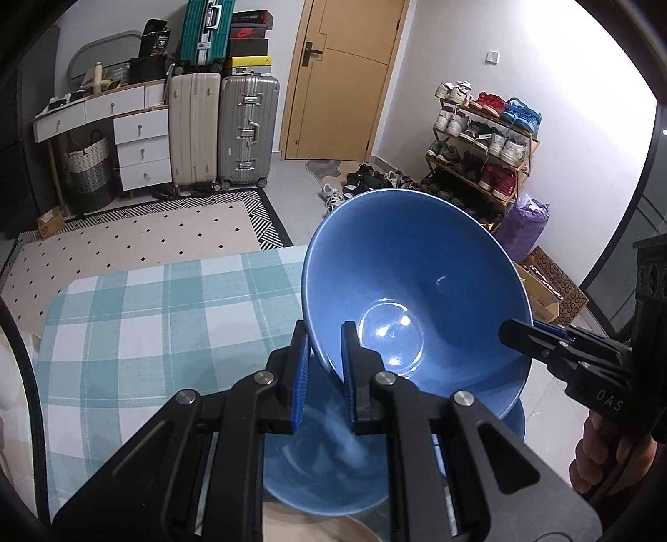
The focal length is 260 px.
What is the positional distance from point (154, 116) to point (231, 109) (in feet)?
1.887

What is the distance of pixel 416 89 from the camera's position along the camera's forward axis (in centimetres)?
218.5

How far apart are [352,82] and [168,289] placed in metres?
2.714

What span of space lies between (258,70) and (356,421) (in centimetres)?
210.7

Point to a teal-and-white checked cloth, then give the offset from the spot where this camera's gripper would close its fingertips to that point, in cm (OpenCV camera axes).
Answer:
(146, 325), offset (-35.5, 9.3, 26.4)

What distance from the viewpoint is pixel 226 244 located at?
1.509 metres

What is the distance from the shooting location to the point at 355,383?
0.244ft

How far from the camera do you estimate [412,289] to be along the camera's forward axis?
205 mm

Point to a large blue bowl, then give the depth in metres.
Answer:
[417, 284], 0.205 metres

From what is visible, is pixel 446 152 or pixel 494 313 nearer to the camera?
pixel 494 313

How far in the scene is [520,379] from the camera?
0.119 metres

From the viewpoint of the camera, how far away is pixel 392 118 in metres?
2.637

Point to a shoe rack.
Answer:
(483, 141)

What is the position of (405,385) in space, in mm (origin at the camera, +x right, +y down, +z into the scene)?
(23, 37, 67)

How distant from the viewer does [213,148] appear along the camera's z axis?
1635 mm

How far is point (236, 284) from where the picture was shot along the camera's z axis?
0.525m

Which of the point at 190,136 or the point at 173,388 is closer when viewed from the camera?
the point at 173,388

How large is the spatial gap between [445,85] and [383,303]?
2092 millimetres

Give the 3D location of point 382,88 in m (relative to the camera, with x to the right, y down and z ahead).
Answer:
(0.633, -1.978, 2.393)
